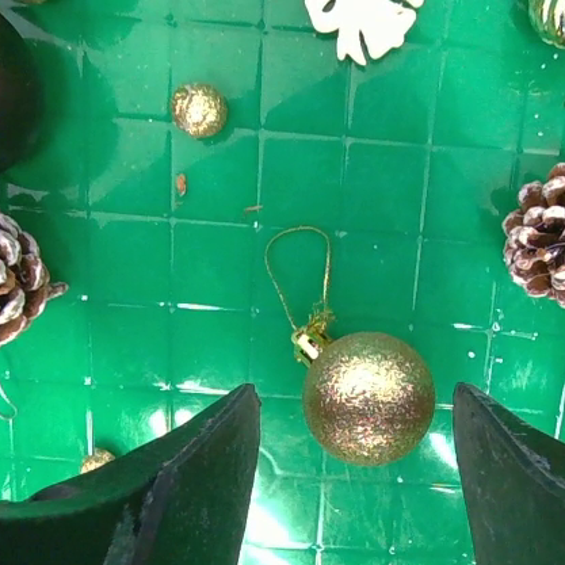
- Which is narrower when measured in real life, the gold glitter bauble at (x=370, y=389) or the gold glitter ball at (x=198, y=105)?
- the gold glitter ball
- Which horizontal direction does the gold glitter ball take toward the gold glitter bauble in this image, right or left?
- right
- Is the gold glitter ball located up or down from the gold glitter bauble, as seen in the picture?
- up
